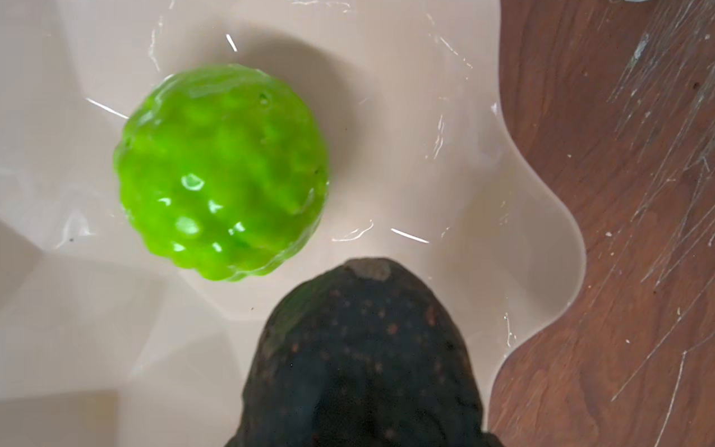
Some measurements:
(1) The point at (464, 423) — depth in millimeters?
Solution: around 64 millimetres
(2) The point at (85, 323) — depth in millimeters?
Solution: around 177 millimetres
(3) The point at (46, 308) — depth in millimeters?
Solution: around 170 millimetres
